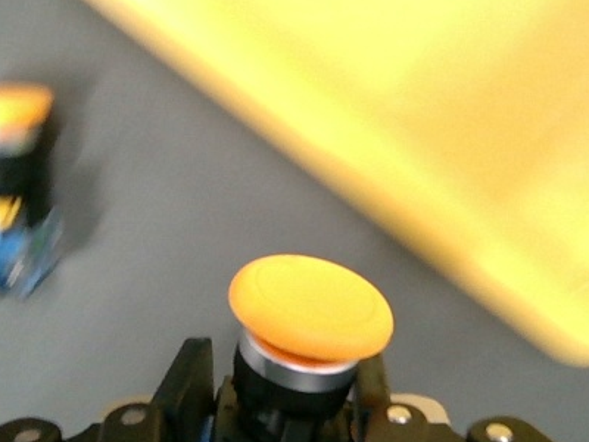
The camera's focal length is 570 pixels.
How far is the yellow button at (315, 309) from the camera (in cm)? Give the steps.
Real size ≈ 4.1 cm
Opposite edges: (230, 286), (392, 330)
Apparent size = √((392 - 230)² + (330 - 286)²) = 168 px
Depth = focal length × real size / apparent size = 570 × 4.1 / 168 = 13.9 cm
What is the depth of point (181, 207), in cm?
25.3
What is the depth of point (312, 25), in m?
0.239
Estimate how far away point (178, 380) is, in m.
0.136
